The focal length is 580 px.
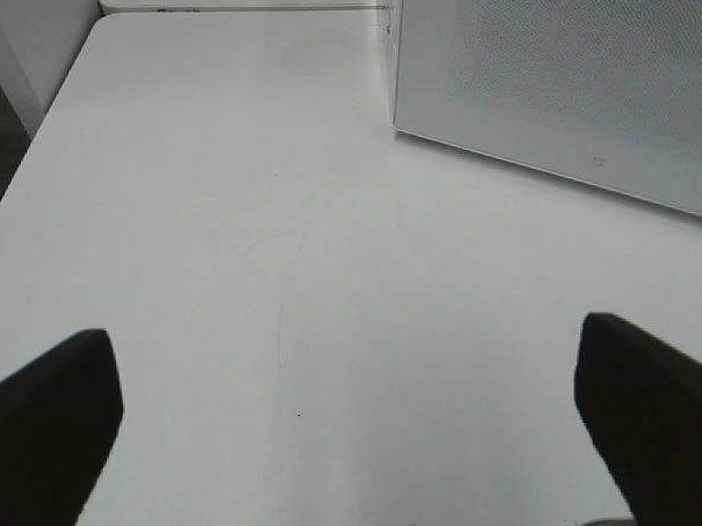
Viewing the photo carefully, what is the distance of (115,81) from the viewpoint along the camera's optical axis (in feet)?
2.014

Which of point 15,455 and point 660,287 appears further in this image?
point 660,287

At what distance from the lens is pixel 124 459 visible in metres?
0.364

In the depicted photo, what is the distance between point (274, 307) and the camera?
16.94 inches

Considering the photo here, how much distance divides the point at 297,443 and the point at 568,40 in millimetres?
322

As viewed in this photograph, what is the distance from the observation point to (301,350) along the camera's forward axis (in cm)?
40.7

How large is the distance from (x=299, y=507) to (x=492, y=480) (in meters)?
0.114

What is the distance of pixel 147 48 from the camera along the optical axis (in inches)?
25.71

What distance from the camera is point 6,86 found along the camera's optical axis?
563 mm

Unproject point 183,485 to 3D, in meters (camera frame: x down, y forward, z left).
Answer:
(0.132, 0.354, 0.099)

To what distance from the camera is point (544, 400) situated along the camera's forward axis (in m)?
0.382

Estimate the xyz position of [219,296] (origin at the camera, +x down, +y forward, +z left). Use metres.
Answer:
(0.025, 0.437, 0.099)

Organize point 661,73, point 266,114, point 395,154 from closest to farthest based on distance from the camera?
point 661,73
point 395,154
point 266,114

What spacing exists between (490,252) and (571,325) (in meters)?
0.081

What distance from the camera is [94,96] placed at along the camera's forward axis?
59.9 centimetres

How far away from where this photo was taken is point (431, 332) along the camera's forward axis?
415mm

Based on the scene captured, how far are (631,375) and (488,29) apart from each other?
0.361 metres

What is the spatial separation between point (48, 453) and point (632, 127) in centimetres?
43.4

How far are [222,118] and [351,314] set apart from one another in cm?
26.6

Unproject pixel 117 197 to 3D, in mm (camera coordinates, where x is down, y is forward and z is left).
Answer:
(-58, 506, 204)

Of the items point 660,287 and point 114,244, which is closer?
point 660,287

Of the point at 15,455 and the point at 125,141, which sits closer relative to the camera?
the point at 15,455

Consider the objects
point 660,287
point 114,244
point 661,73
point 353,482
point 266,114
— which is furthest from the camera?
point 266,114
